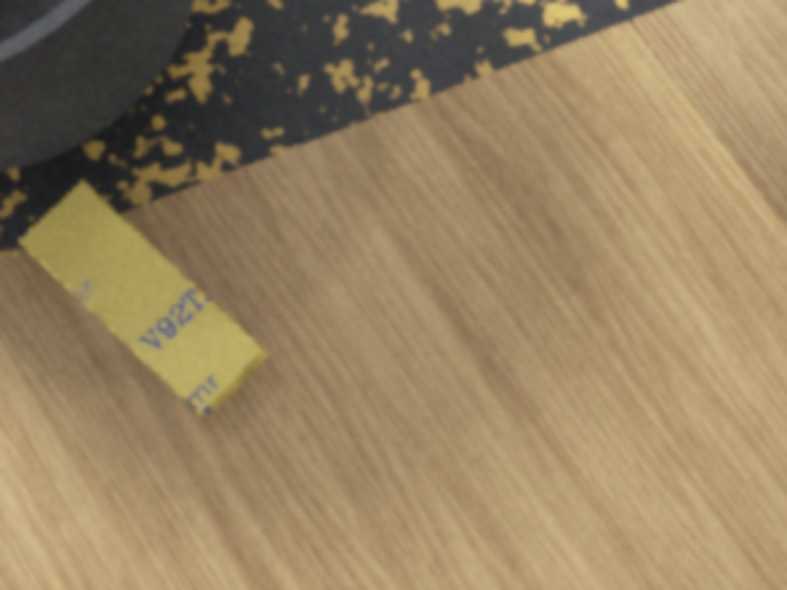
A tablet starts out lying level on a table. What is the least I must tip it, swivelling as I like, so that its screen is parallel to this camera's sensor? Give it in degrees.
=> 12
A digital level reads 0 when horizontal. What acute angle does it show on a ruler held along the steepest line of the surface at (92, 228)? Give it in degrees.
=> 0
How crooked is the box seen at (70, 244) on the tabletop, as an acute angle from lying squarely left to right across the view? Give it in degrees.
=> 43
